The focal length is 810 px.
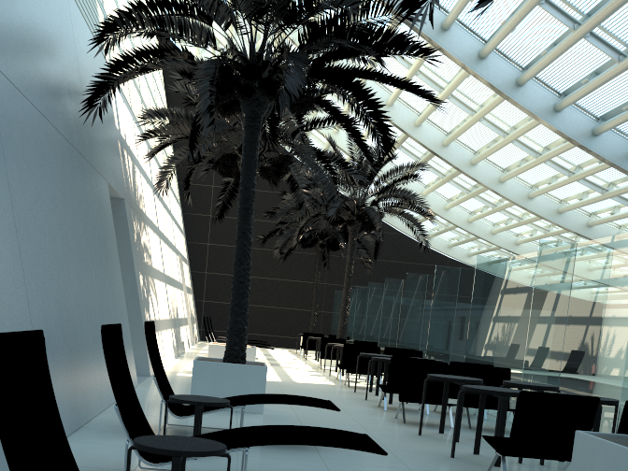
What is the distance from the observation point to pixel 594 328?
10298 mm

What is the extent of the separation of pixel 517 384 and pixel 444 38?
9.92m

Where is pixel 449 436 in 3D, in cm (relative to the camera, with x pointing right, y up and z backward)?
(173, -253, -1021)

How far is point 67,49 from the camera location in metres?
11.4

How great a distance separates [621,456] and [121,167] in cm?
1175

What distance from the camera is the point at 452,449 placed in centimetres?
847

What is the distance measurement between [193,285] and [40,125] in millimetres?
27320

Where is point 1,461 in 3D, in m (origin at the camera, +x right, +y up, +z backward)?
(-2.16, -1.52, -5.34)

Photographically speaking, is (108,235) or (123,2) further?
(123,2)

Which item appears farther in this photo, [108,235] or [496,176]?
[496,176]

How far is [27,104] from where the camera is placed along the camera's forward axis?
8274mm

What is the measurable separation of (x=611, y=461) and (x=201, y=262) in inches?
1221

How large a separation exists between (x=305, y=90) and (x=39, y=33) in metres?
3.42

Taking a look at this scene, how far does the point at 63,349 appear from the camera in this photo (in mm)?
7891

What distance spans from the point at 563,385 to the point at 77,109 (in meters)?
7.48

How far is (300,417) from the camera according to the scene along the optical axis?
1079 cm

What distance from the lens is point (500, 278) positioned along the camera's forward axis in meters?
14.1

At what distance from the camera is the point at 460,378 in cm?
987

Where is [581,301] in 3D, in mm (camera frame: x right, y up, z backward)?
(3460, -866, -10826)

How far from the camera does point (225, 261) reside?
35966mm

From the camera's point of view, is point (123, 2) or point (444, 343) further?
point (123, 2)

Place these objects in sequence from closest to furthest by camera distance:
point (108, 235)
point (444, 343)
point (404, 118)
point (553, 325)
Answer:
point (553, 325) → point (108, 235) → point (444, 343) → point (404, 118)

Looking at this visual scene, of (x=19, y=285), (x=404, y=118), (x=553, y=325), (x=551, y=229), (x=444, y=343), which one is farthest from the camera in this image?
(x=551, y=229)
